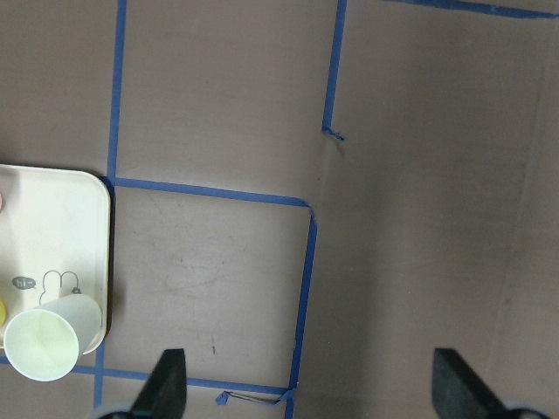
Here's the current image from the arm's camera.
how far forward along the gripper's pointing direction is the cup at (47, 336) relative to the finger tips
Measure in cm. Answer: Around 29.6 cm
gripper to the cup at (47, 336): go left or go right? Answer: Left
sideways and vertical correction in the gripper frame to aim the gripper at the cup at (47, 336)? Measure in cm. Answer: Left 28.7 cm and down 12.3 cm
